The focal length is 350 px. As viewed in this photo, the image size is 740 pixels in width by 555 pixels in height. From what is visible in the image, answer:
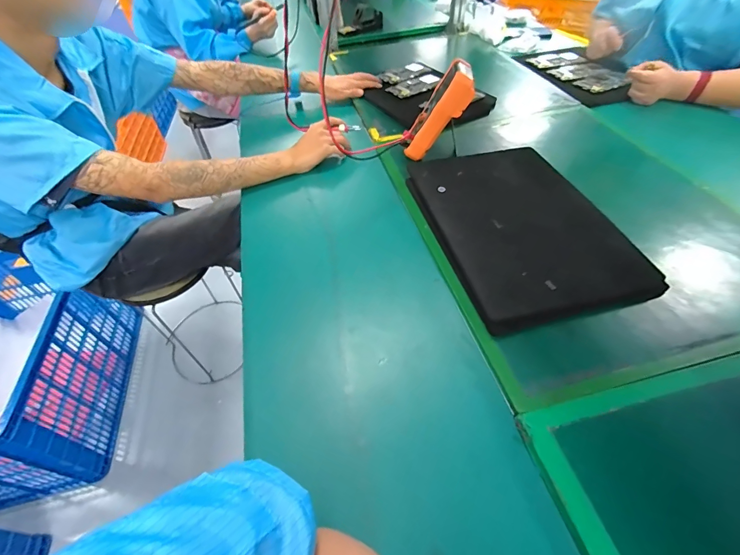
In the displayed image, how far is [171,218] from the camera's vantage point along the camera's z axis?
2.684 ft

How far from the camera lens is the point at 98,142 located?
698mm

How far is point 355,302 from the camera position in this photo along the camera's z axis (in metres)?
0.531

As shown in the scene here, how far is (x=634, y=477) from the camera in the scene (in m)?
0.537

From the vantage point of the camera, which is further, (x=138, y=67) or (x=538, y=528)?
(x=138, y=67)

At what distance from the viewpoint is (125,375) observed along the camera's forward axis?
3.871ft

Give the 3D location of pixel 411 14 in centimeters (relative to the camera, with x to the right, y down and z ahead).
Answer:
(19.5, -125.2, 165.6)

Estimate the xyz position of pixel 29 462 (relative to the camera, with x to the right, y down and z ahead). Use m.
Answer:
(-0.766, 0.416, 0.797)

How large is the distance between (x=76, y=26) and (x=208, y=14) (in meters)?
0.681

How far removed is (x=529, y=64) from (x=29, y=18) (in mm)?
1045

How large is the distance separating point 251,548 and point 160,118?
2.534m

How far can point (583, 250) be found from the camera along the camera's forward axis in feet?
1.616

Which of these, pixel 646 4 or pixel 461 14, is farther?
pixel 461 14

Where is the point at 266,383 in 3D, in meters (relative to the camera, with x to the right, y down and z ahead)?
(-0.129, 0.132, 0.443)

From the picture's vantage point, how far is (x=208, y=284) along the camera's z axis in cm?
137.5

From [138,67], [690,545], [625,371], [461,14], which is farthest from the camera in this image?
[461,14]

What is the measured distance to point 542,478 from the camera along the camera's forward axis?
356mm

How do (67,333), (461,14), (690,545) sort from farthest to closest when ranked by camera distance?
(461,14) > (67,333) > (690,545)

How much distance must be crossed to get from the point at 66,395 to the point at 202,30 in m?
1.161

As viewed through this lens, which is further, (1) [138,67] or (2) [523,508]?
(1) [138,67]

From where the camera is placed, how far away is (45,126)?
0.549 m

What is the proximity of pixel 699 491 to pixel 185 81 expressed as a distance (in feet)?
3.782
